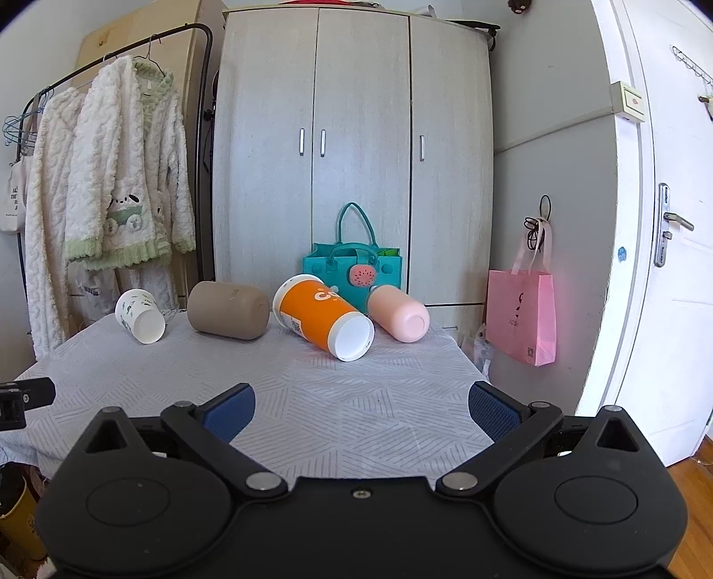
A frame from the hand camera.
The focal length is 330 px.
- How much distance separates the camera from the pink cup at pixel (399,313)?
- 17.4 inches
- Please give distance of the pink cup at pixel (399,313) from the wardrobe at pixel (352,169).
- 31.9 inches
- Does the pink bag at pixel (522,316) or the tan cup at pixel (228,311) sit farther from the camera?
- the pink bag
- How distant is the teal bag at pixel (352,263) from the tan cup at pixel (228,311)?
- 23.3 inches
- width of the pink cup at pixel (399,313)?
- 2.3 inches
